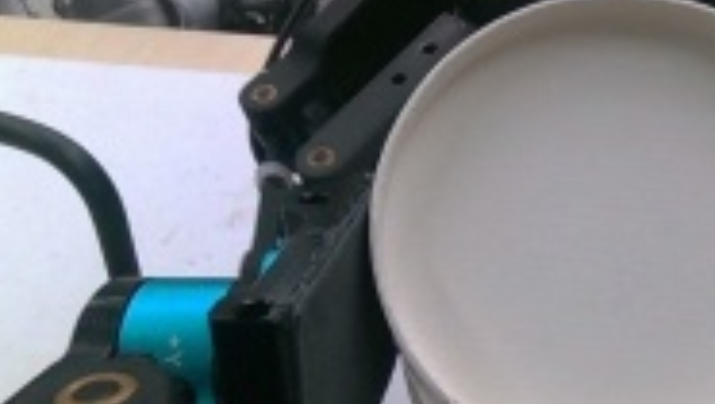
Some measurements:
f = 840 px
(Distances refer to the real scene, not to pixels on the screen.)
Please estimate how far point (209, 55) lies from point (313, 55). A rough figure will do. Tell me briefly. Around 17 inches.
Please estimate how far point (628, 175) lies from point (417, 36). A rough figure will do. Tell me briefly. Around 4 inches.
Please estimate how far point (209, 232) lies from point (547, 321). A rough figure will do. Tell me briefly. Around 13 inches.
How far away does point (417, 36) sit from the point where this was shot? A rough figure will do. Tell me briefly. 7 inches, roughly.
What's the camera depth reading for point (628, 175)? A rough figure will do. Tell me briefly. 3 inches from the camera.
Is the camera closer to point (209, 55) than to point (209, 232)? nope
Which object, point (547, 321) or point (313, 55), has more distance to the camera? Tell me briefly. It's point (313, 55).
